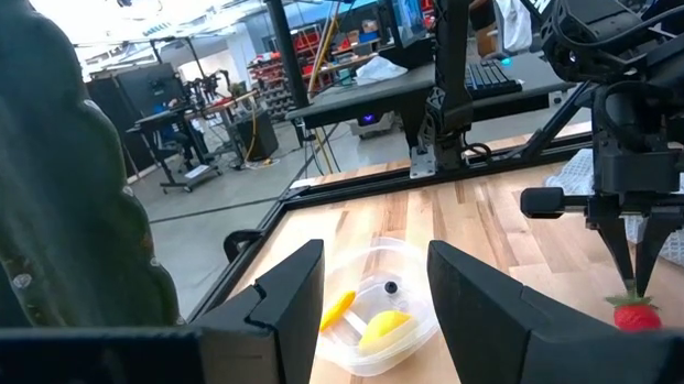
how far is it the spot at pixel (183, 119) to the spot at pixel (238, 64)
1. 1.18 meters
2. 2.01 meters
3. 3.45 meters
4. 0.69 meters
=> 1. 1.18 meters
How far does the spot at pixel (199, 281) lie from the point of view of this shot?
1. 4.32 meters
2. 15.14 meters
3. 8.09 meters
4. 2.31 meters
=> 4. 2.31 meters
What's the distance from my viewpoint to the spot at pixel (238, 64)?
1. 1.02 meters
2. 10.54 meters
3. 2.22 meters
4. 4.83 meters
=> 4. 4.83 meters
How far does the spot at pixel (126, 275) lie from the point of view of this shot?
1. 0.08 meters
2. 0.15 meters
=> 2. 0.15 meters
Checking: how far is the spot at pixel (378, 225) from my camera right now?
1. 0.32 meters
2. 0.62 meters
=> 2. 0.62 meters
